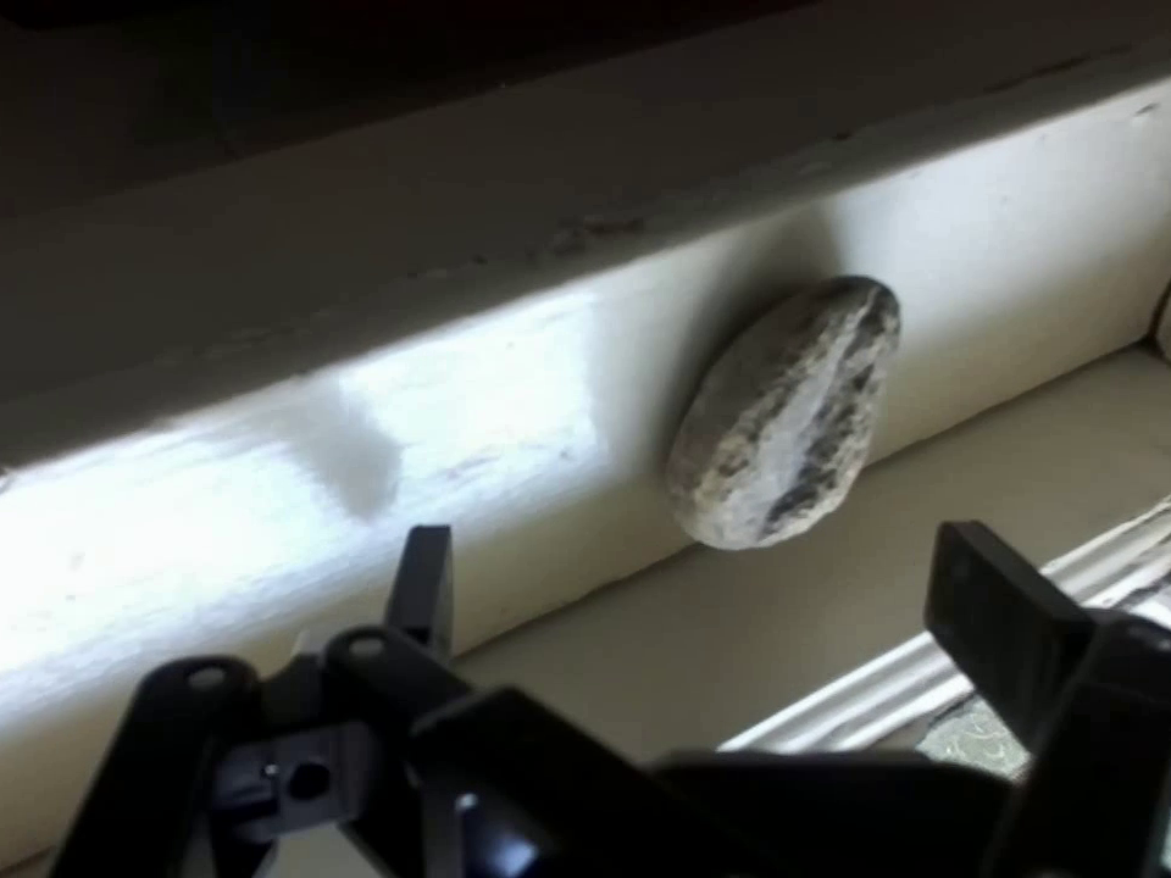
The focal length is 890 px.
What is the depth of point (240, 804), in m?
0.108
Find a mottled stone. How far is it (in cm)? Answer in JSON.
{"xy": [771, 446], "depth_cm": 15.9}
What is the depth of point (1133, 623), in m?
0.119
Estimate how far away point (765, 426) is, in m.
0.156
